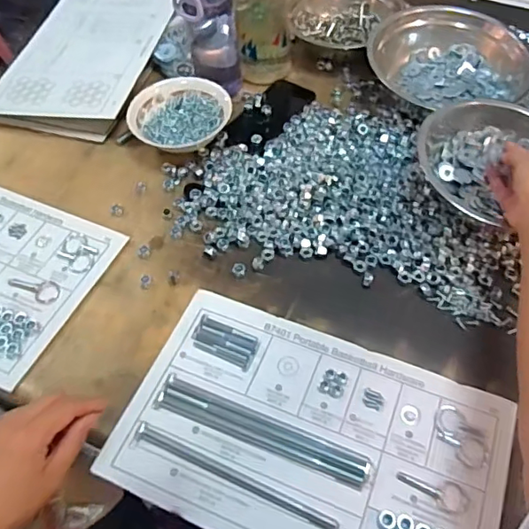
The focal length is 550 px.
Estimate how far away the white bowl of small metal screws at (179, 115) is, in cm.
81.3
